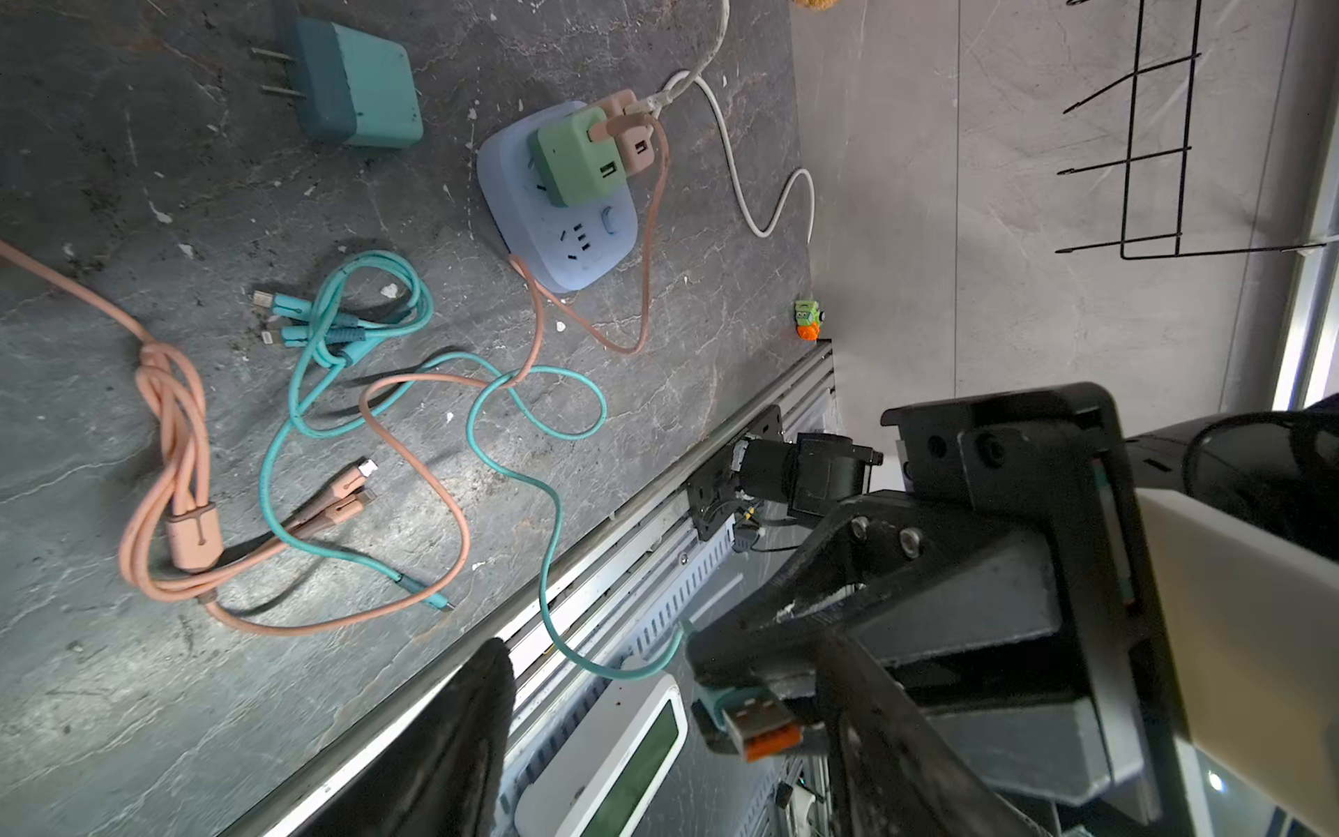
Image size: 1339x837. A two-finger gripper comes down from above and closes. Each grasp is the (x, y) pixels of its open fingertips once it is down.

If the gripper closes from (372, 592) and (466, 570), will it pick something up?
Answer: No

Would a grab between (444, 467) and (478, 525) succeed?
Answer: No

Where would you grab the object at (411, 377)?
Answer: [[370, 502], [468, 459]]

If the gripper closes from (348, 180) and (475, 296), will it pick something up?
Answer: No

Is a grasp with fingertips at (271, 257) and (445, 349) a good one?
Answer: Yes

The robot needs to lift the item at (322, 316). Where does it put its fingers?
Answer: [[245, 342], [444, 322]]

